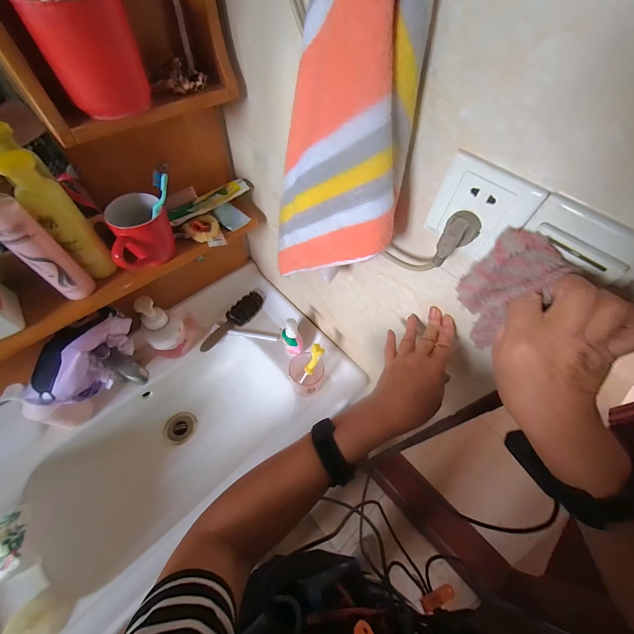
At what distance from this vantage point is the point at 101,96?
327mm

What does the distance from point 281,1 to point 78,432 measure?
80.1cm

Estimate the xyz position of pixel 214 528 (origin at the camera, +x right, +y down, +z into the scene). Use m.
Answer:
(-0.096, 0.200, 0.269)

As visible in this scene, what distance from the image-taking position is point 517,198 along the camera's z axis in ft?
0.801

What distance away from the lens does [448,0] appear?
0.210 m

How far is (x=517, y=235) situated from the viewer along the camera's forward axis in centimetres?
24.6

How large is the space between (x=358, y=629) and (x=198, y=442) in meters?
0.595

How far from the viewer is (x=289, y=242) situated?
16.04 inches

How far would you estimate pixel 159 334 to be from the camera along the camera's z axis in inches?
24.68

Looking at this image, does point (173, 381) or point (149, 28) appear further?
point (173, 381)

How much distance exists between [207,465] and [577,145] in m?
0.819

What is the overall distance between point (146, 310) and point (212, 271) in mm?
210

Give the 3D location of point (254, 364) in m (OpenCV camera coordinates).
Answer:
(-0.164, 0.124, 0.744)

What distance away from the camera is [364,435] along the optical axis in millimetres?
303

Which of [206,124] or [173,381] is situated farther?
[173,381]

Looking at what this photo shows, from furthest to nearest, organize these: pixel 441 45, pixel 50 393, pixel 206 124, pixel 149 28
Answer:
1. pixel 206 124
2. pixel 50 393
3. pixel 149 28
4. pixel 441 45

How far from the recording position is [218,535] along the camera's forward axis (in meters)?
0.266

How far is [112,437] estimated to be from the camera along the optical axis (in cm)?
64.7

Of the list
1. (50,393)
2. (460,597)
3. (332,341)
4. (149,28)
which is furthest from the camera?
(460,597)

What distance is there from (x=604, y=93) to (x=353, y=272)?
33.7 cm

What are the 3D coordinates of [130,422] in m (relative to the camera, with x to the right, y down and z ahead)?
(-0.442, 0.249, 0.675)

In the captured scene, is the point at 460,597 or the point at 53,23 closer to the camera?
the point at 53,23

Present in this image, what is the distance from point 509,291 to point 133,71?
472 mm
